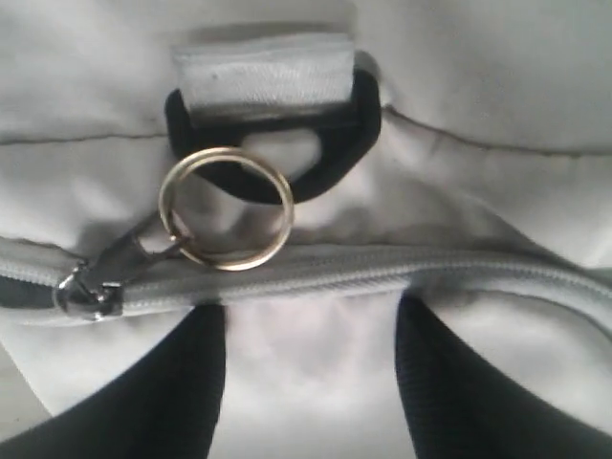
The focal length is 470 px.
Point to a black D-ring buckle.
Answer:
[278, 143]

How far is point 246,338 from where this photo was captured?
0.410 ft

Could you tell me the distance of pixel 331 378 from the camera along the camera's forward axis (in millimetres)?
132

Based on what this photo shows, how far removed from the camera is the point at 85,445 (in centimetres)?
6.1

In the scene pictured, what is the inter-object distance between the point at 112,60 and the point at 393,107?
0.199 ft

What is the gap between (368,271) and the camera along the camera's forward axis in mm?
106

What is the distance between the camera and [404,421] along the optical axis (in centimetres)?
13.7

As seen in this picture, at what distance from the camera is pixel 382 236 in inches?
4.36

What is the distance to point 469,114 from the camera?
0.325 ft

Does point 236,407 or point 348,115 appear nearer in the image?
point 348,115

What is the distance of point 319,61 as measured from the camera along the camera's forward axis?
8.8 cm

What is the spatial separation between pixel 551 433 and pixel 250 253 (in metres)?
0.069

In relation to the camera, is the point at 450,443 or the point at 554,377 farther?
the point at 554,377

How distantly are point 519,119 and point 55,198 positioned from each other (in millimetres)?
104

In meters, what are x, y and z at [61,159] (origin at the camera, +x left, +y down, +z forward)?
(0.056, -0.011, 0.109)

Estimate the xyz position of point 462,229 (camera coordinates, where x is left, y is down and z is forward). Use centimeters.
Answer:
(-3.6, 0.5, 10.8)

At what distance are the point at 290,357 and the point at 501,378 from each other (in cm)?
6.1
